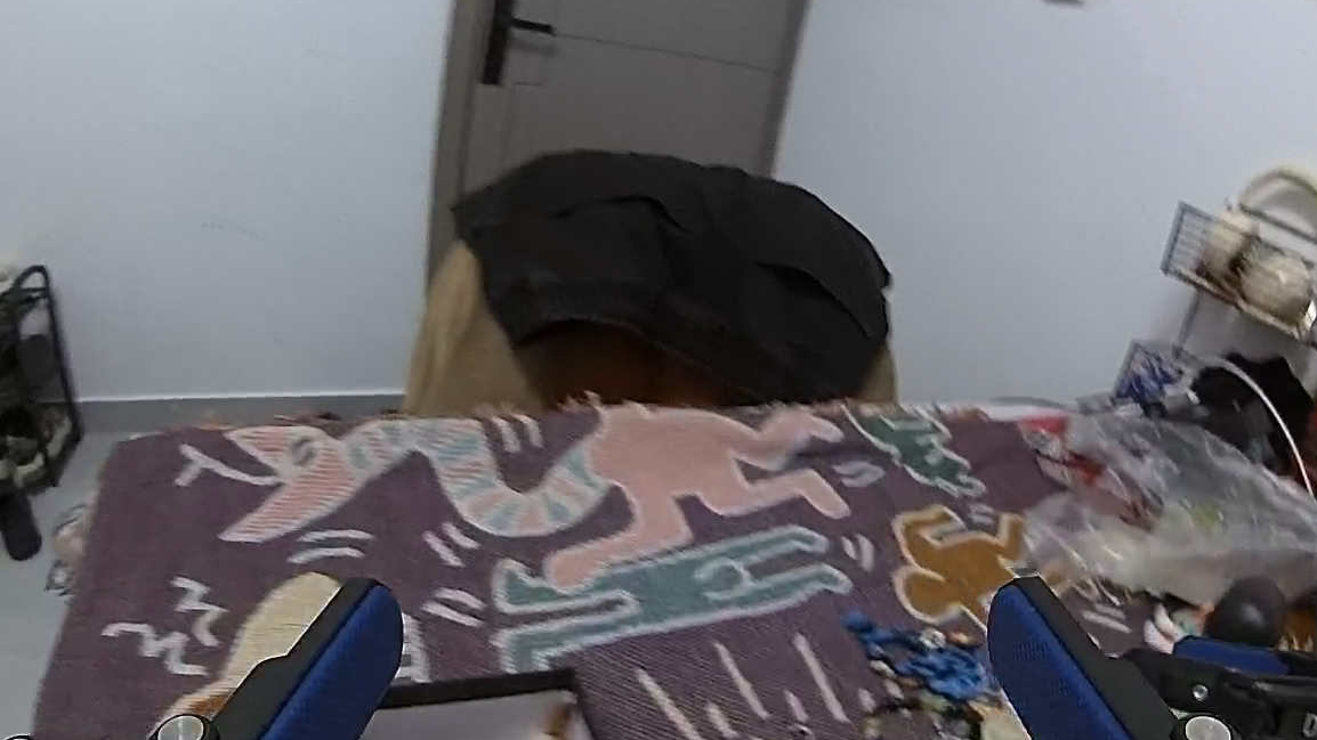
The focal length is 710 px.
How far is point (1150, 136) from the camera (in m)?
0.864
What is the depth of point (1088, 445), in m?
0.515
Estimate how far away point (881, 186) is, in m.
1.461
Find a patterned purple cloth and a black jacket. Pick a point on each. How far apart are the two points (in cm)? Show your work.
Patterned purple cloth: pixel (686, 554), depth ≈ 43.2 cm
Black jacket: pixel (675, 292), depth ≈ 72.1 cm
Difference in the image plane ≈ 19.9 cm
Depth difference = 72.1 - 43.2 = 28.9 cm
Straight-line distance = sqrt(difference in the image plane^2 + depth difference^2) = sqrt(19.9^2 + 28.9^2) = 35.1 cm
